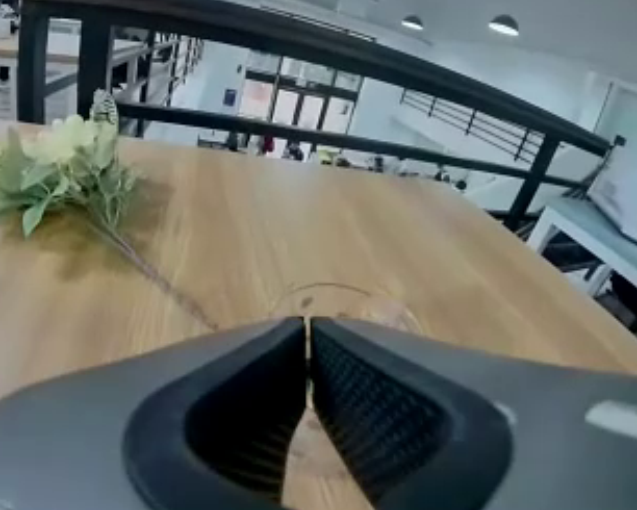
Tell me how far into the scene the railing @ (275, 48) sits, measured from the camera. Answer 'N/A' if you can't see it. 21.1 in.
